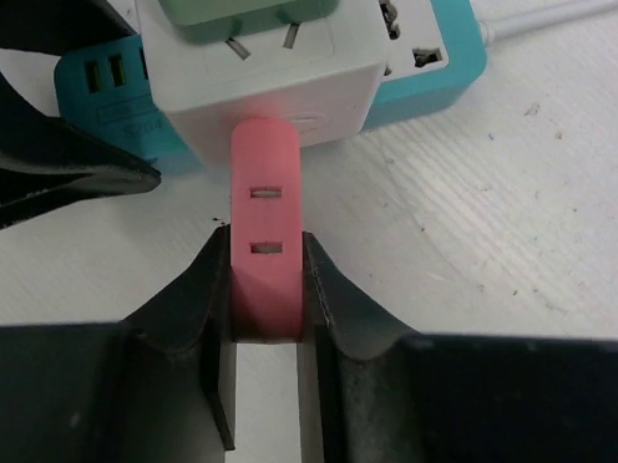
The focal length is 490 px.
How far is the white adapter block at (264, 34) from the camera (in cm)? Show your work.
Real size: about 5.7 cm
Edges: (144, 55), (380, 15)
Size in pixels = sqrt((380 - 144)^2 + (55 - 15)^2) = 239 px
Depth = focal length * real size / size in pixels = 490 * 5.7 / 239 = 11.7 cm
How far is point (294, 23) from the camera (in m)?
0.116
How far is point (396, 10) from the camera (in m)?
0.184
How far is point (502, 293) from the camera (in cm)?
20.4
